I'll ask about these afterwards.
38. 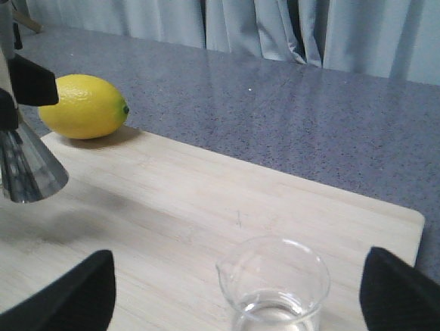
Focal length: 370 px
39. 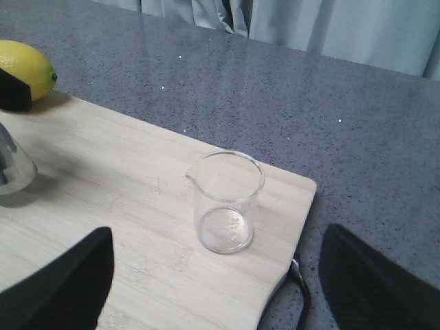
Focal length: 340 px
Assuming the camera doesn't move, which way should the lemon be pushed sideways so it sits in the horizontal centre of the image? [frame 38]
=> right
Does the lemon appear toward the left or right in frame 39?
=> left
